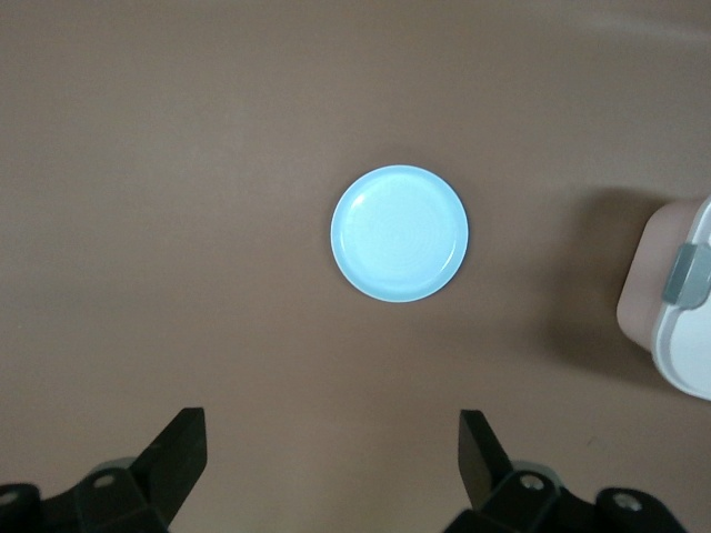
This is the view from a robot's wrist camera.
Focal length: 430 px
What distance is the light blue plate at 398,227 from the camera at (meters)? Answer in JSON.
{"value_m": 0.594}
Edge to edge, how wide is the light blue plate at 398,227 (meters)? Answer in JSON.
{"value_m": 0.186}
